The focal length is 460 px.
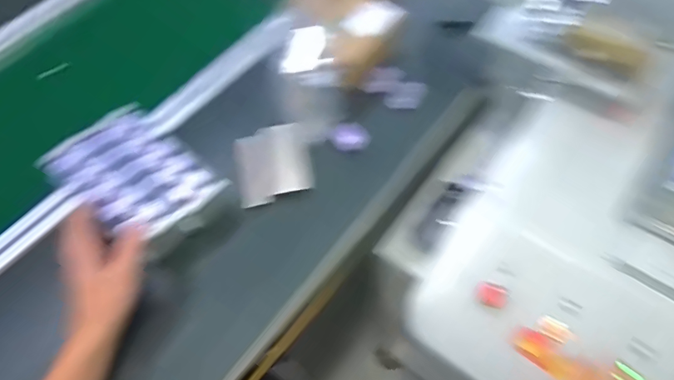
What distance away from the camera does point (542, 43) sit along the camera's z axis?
54.6 cm

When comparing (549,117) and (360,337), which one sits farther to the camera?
(360,337)

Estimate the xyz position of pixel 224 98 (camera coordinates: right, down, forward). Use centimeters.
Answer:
(-16.2, -13.1, 67.5)

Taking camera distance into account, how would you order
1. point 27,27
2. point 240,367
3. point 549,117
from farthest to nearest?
point 27,27 → point 549,117 → point 240,367

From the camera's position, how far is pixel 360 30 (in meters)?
0.623

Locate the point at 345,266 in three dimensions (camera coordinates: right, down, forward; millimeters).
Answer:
(12, 101, 609)

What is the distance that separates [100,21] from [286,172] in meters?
0.512

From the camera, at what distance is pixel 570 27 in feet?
1.683

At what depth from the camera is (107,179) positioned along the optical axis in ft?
1.793

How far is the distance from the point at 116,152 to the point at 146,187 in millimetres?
64

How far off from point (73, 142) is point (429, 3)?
3.019 ft

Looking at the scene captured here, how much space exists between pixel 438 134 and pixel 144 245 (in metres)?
0.395

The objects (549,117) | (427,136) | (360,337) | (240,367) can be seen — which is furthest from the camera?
(360,337)

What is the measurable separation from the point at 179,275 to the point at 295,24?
377mm

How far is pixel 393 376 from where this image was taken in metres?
1.105

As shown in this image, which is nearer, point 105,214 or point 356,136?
point 105,214

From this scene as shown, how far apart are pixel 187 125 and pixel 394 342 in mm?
753

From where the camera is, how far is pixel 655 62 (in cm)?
48.3

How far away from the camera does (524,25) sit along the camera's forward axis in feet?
1.788

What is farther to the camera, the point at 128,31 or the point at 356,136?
the point at 128,31

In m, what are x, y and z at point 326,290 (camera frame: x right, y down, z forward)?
(-0.013, 0.129, 0.596)

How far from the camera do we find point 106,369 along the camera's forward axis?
18.52 inches

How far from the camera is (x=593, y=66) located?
52.2cm
